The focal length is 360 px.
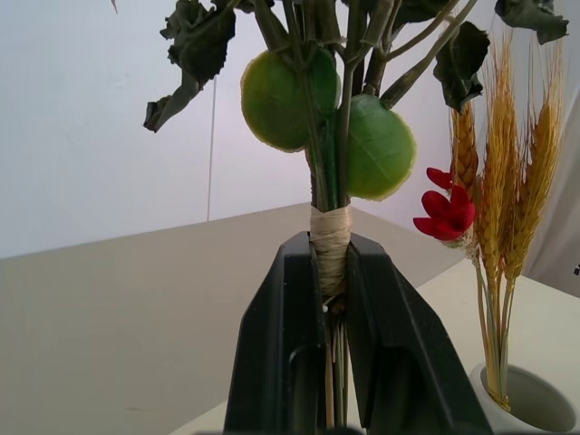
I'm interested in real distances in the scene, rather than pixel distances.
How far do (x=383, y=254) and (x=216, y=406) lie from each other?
30.4cm

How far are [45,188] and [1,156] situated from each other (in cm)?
6.5

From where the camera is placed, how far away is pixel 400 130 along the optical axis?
0.275ft

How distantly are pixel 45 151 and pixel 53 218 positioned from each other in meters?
0.099

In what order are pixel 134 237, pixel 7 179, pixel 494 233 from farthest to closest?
1. pixel 134 237
2. pixel 7 179
3. pixel 494 233

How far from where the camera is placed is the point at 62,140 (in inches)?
19.28

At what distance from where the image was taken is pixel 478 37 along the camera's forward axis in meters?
0.102

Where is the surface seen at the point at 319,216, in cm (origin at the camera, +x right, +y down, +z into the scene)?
(0.7, -0.1, 8.5)

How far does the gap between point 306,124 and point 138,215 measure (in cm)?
58.8

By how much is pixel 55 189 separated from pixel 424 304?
56.9cm

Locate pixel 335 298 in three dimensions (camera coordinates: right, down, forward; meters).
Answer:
(0.011, 0.019, 0.088)

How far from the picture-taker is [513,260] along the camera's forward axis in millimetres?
225

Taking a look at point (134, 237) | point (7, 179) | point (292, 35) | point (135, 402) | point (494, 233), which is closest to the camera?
point (292, 35)

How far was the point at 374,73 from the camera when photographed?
87mm

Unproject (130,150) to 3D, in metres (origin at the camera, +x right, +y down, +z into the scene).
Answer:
(-0.251, -0.108, 0.558)

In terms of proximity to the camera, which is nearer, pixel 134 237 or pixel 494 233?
pixel 494 233

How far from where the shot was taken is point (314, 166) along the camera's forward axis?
8.4 centimetres

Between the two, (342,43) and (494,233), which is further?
(494,233)

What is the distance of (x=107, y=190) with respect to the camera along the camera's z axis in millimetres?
555

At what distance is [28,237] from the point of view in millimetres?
502

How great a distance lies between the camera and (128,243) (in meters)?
0.595

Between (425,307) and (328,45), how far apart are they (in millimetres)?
60
